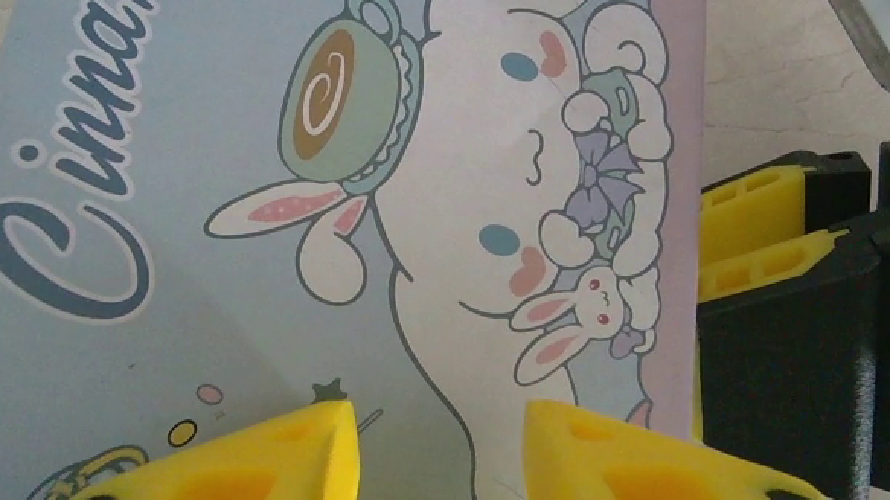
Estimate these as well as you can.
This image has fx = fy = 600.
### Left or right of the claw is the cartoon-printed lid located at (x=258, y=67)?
left

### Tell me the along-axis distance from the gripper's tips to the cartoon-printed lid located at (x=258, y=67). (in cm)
3.0

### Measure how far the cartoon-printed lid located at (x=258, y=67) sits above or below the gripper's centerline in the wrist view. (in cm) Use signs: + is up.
5.0

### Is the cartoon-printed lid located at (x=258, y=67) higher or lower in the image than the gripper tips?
higher

